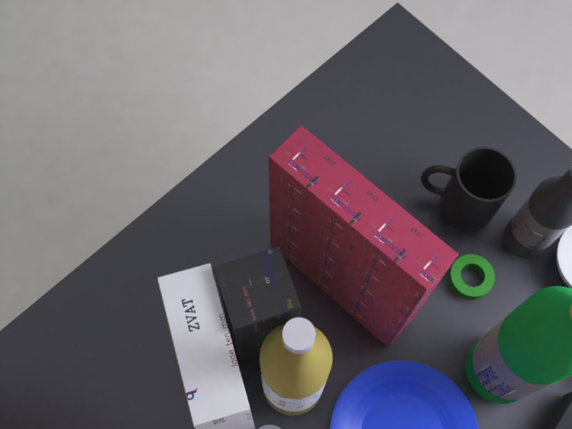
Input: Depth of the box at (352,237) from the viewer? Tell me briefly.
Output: Depth: 78.3 cm.
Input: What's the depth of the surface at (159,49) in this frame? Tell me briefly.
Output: Estimated at 212.0 cm.
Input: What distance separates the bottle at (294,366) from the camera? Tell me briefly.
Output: Maybe 75.7 cm.
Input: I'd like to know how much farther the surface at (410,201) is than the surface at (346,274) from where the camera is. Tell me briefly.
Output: 17.9 cm.
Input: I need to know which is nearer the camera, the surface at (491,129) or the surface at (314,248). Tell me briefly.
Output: Closer: the surface at (314,248)
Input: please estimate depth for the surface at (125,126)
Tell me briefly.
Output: It's 203.4 cm away.
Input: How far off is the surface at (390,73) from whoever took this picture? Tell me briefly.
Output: That's 114.6 cm.
